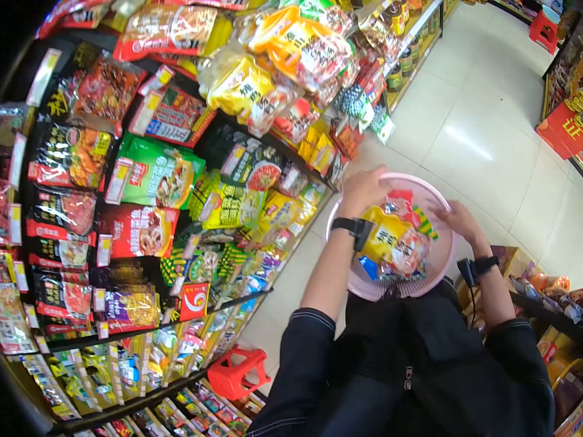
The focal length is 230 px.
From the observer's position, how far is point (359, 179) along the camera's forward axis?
458 millimetres

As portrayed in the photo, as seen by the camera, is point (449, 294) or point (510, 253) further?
point (510, 253)

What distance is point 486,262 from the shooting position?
13.17 inches

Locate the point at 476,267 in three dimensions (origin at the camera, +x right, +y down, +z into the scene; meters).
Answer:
(0.398, 0.103, 0.355)

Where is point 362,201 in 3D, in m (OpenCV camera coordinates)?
(0.142, -0.034, 0.434)

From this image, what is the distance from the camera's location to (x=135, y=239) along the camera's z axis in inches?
22.32

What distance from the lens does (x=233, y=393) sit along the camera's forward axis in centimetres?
126.9

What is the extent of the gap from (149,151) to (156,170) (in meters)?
0.057

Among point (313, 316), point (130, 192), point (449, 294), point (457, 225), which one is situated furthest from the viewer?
point (130, 192)

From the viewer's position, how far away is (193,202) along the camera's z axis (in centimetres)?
76.0

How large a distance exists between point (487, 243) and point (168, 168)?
796mm

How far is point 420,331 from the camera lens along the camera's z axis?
0.285 m

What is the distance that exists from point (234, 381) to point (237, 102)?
5.462ft

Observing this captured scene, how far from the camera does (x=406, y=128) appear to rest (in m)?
1.278

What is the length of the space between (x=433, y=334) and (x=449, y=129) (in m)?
1.446

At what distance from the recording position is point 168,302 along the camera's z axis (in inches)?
33.11

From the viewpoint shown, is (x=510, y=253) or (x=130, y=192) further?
(x=510, y=253)

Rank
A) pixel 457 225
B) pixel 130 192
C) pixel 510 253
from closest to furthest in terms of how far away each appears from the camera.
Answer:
1. pixel 457 225
2. pixel 130 192
3. pixel 510 253

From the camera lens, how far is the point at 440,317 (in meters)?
0.319

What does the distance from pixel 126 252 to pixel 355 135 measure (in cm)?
126.2

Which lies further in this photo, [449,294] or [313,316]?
[449,294]

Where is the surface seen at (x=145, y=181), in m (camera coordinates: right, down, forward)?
(-0.404, -0.104, 0.515)

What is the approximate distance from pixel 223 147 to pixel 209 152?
2.36 inches
